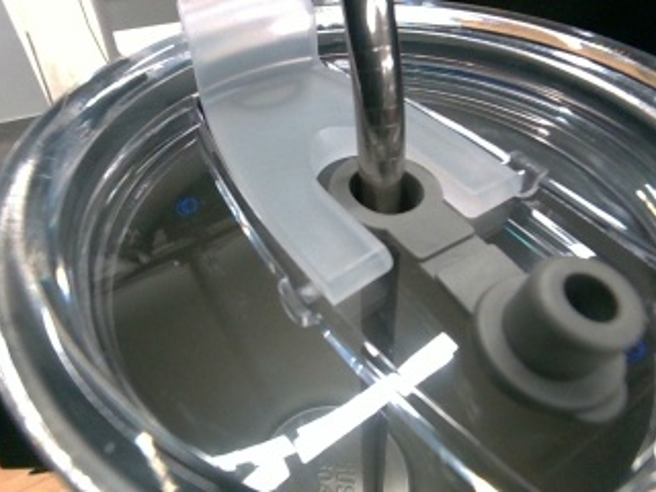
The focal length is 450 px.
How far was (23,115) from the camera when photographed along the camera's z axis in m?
1.478

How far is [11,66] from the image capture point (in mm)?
1378

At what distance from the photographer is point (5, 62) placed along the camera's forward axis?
1362mm

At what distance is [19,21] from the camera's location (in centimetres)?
145.0

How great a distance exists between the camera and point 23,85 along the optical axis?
1425 mm
